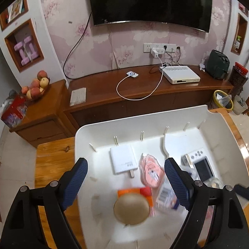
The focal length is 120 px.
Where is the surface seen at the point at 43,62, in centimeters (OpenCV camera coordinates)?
(-62.0, -48.4, 65.2)

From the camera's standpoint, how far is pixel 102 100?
0.776 meters

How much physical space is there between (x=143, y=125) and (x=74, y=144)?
18.1 centimetres

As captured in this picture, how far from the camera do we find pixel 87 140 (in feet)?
0.725

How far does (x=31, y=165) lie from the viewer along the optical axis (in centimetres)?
88.8

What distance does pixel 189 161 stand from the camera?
0.209 meters

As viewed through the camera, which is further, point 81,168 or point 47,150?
point 47,150

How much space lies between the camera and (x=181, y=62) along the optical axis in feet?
3.370

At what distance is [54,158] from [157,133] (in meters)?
0.265

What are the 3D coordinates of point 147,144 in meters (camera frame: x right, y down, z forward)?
(0.052, 0.046, 0.264)

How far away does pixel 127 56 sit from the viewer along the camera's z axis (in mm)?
914

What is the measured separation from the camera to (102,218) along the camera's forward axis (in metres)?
0.174

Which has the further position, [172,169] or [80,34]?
[80,34]

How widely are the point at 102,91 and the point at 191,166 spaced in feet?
2.510

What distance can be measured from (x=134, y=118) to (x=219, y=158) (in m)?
0.231

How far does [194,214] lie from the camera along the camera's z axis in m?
0.040

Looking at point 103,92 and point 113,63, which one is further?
point 113,63
